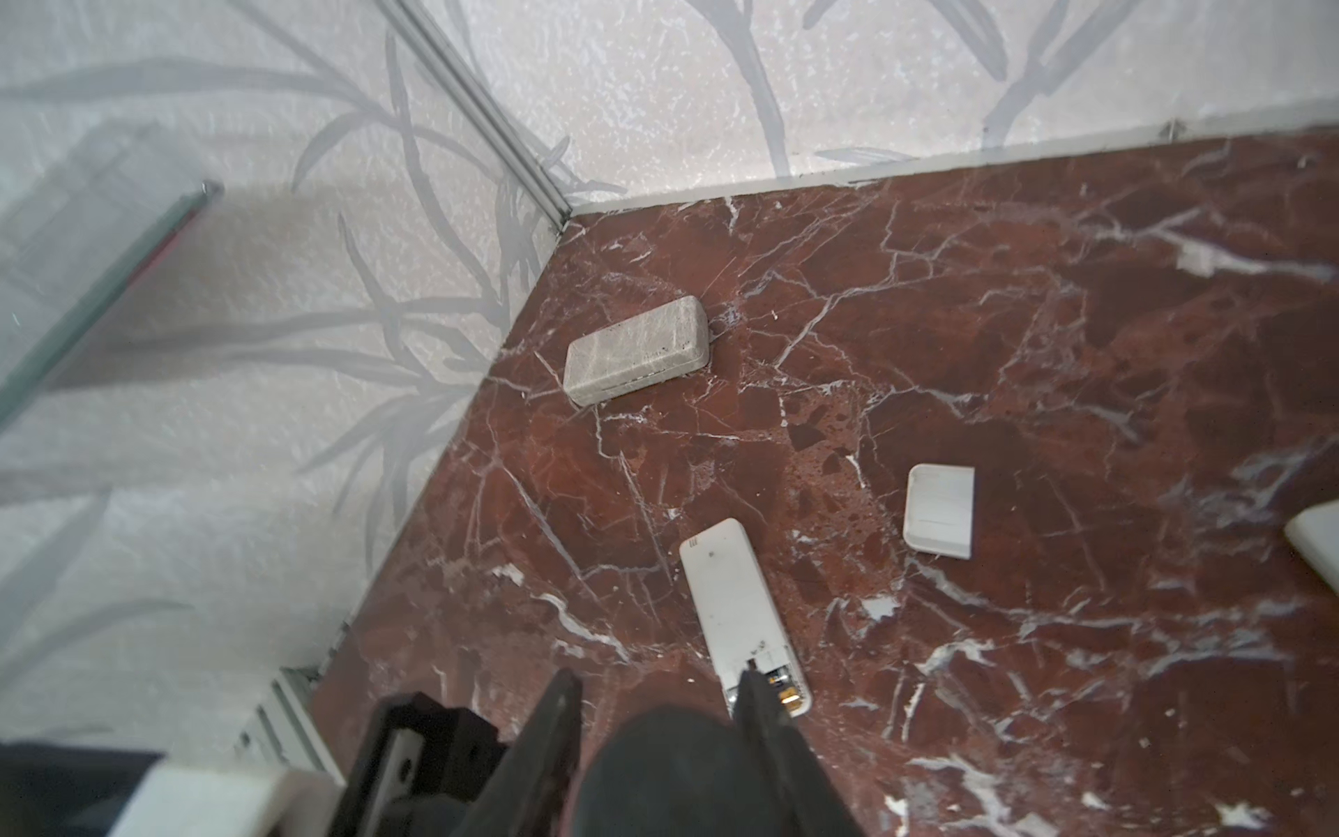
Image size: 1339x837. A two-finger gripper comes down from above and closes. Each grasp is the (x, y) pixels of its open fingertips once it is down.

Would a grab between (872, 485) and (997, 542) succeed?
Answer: No

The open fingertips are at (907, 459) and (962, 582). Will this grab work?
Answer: Yes

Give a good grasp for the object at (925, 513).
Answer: [[929, 575], [930, 453]]

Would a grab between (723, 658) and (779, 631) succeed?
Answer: No

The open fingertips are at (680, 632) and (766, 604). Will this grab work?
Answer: No

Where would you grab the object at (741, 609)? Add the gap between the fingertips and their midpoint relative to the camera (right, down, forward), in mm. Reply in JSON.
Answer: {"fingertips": [[696, 635], [787, 593]], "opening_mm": 76, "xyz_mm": [65, 133, 347]}

